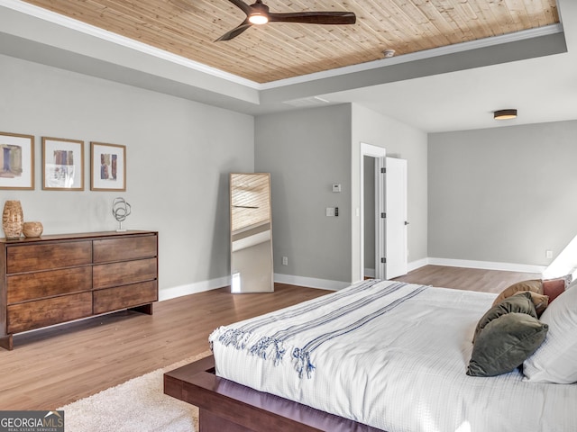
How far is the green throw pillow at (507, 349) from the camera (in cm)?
165.3
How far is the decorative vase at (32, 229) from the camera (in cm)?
382.8
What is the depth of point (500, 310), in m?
1.954
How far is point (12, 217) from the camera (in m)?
3.738
